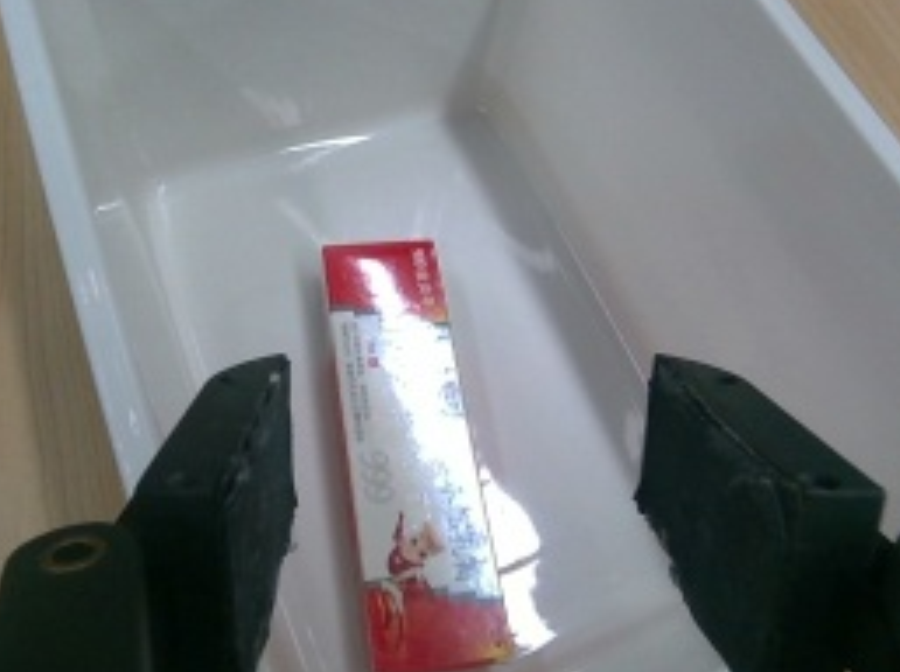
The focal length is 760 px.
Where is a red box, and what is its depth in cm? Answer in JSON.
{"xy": [414, 460], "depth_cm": 24.0}
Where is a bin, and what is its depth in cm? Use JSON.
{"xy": [57, 215], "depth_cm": 14.5}
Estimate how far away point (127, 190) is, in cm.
28.4
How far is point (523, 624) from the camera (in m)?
0.25
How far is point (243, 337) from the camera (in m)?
0.28
